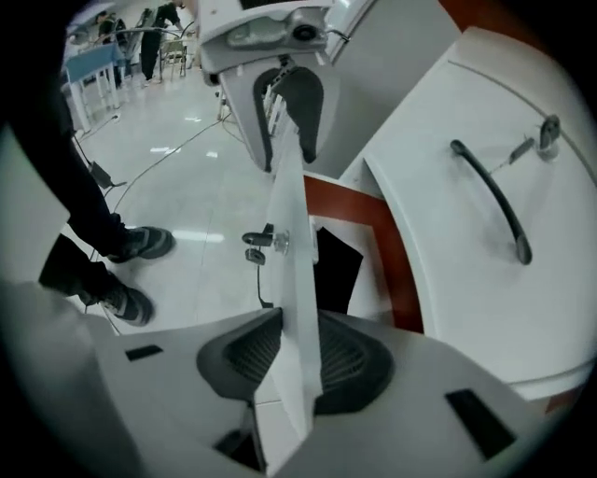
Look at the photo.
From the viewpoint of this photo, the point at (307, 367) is 8 centimeters away.
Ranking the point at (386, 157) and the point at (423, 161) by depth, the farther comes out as the point at (386, 157).
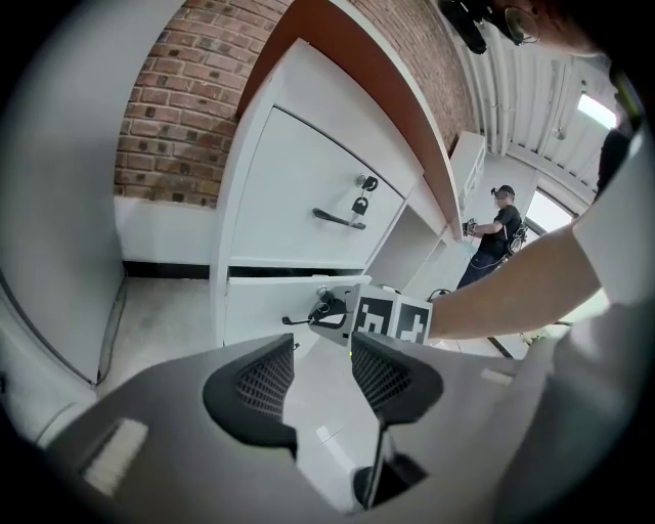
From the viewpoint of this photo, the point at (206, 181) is 48 centimeters away.
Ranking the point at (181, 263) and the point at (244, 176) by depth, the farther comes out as the point at (181, 263).
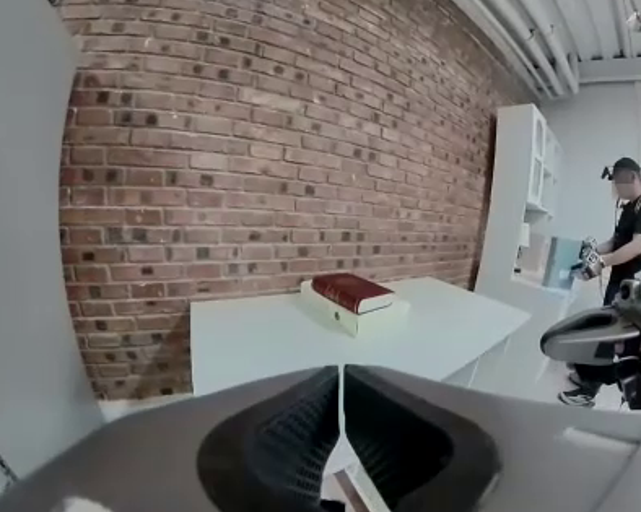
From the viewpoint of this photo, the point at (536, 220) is 160 centimeters away.
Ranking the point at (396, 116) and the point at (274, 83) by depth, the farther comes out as the point at (396, 116).
